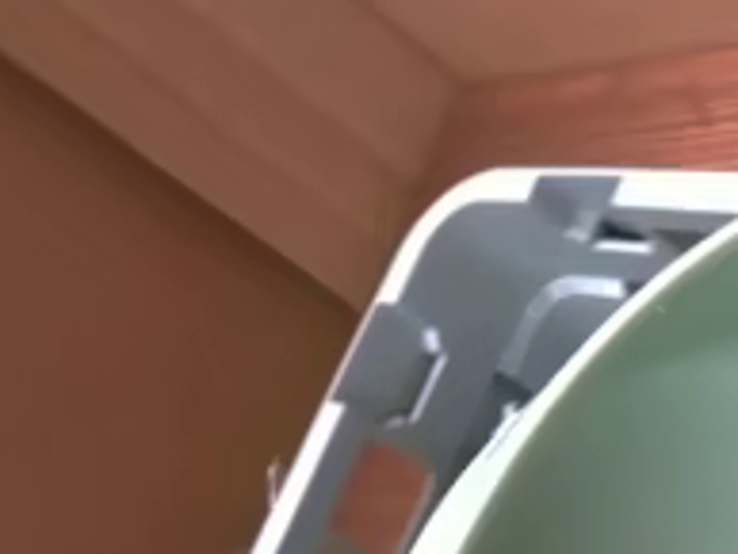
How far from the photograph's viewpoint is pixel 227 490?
0.521m

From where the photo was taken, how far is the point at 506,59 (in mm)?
512

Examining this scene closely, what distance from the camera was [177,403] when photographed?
51.0 cm

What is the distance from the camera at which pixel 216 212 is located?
1.705 feet

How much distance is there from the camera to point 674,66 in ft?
1.469

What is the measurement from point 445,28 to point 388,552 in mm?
254

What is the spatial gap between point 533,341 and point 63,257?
219 millimetres

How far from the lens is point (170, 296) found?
51.0 centimetres

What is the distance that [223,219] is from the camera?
52.2cm

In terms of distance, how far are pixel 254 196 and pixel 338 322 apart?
0.070 meters

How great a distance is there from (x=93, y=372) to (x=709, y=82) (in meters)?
0.258

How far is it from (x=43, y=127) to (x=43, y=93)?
0.53 inches

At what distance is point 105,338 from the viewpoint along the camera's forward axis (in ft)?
1.624

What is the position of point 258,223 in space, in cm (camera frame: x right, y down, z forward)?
(-4.7, -2.3, 52.4)

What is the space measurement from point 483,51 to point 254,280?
5.36 inches

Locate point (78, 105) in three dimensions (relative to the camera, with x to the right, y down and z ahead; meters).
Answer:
(-0.113, -0.067, 0.486)

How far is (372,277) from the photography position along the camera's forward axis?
21.60 inches

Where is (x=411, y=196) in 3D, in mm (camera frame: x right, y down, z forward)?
(18, -35, 547)
